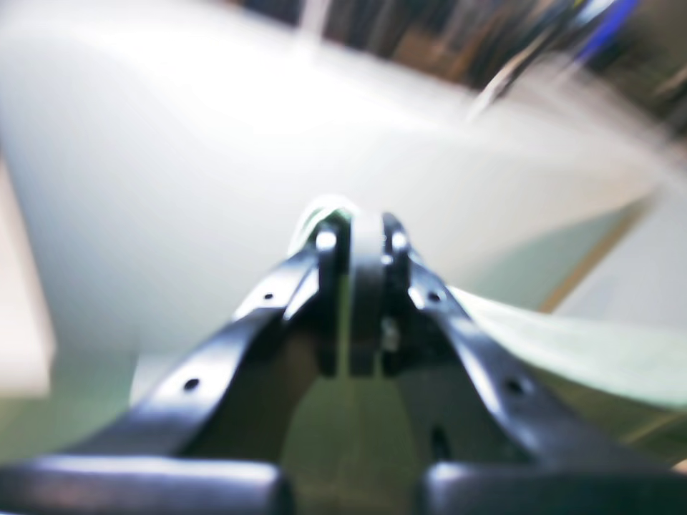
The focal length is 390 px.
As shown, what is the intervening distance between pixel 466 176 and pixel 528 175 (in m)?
0.089

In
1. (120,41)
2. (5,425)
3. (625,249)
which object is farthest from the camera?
(625,249)

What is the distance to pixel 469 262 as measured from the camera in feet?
1.908

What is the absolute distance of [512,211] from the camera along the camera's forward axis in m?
0.534

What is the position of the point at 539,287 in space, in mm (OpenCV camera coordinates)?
(331, 51, 645)

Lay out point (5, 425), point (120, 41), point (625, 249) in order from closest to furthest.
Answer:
1. point (120, 41)
2. point (5, 425)
3. point (625, 249)

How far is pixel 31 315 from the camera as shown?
24.52 inches

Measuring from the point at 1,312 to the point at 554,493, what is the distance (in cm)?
80.6

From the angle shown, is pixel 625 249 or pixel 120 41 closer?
pixel 120 41

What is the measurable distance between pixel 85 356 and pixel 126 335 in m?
0.079

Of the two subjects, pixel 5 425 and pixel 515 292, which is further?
pixel 515 292

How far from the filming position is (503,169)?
19.39 inches

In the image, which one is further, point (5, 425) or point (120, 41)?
point (5, 425)

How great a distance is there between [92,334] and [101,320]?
0.034 metres

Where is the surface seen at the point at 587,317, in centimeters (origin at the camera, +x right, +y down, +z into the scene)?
(42.8, 10.5, 66.7)

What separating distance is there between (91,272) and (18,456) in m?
0.241

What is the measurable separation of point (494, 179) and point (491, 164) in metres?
0.022

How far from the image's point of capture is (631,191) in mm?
551

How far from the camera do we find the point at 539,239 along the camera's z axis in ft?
1.890

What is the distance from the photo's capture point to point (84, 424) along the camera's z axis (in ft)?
1.718

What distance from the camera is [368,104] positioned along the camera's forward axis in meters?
0.423

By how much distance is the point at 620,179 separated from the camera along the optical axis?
536 millimetres

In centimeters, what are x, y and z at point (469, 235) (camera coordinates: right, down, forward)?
(18.0, -3.1, 54.9)
